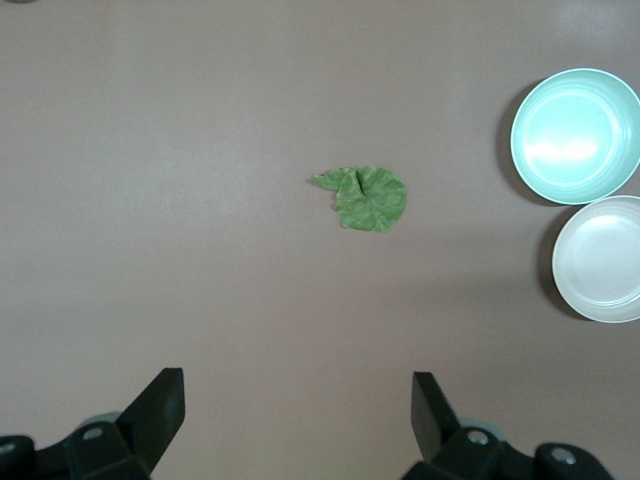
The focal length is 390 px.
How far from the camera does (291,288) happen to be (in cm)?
63.6

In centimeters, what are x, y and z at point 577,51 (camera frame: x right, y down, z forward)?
(38.6, -29.3, 58.4)

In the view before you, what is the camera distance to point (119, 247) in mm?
638

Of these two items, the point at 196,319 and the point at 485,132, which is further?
the point at 196,319

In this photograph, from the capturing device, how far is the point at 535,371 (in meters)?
0.637

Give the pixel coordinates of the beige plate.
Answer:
(601, 258)

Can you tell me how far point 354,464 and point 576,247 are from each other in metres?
0.513

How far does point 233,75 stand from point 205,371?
19.15 inches

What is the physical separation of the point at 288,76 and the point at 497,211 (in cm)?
39.1

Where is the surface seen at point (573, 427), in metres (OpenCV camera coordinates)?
(0.420, 0.307, 0.644)

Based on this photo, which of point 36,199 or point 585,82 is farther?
point 36,199

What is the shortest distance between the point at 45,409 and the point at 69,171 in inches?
16.39

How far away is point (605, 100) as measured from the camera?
1.910 ft

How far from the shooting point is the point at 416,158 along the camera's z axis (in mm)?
608

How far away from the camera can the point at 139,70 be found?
0.608 metres

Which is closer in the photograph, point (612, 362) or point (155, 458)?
point (155, 458)

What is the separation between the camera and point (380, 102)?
60.1cm

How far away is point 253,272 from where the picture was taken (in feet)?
2.084
